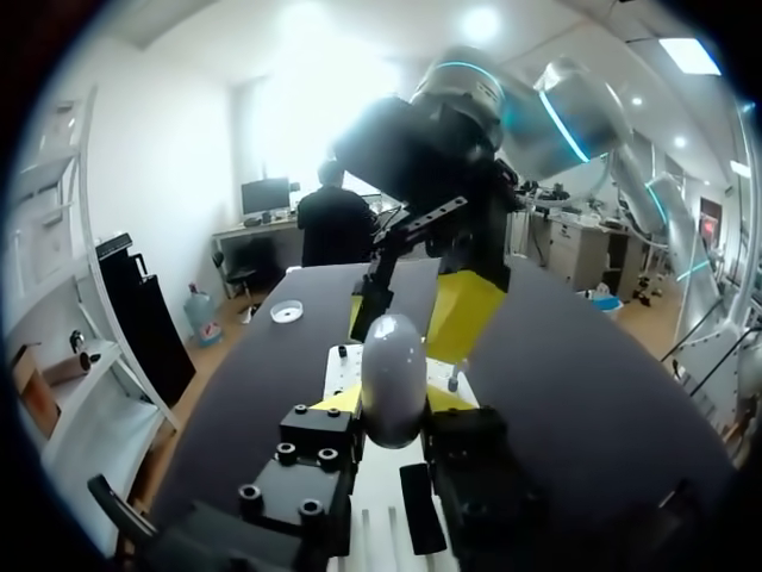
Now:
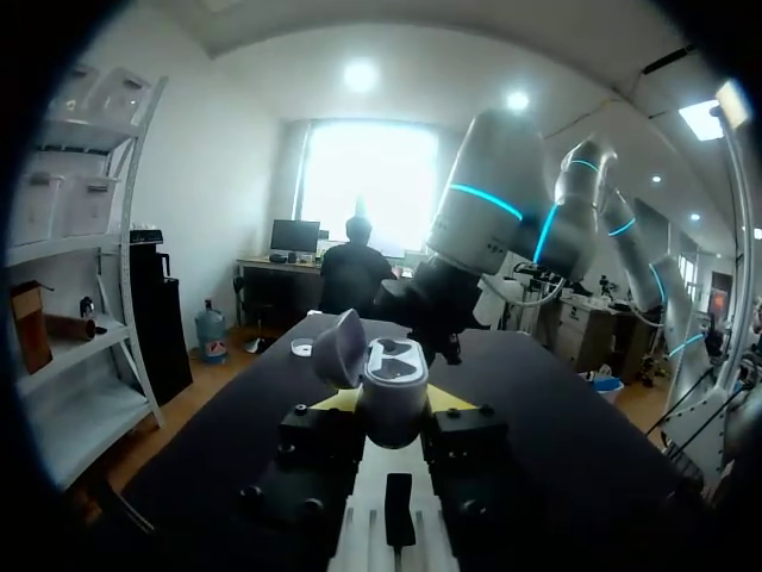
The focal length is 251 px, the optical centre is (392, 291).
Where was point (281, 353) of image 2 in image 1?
[263, 324]
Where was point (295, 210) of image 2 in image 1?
[261, 168]
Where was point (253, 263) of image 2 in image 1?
[229, 234]
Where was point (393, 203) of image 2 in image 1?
hidden
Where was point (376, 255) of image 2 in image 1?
[352, 196]
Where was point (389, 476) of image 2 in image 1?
[402, 469]
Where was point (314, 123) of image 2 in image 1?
[265, 79]
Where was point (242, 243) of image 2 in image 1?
[214, 217]
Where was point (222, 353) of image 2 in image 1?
[217, 333]
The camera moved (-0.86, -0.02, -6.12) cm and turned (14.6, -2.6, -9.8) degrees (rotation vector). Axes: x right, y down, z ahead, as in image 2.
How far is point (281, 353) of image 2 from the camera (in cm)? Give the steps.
Same point in image 1: (263, 324)
Lens distortion: too large to triangulate
Depth: about 45.1 cm
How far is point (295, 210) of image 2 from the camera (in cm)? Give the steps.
Same point in image 1: (261, 168)
Lens distortion: too large to triangulate
Depth: about 279.5 cm
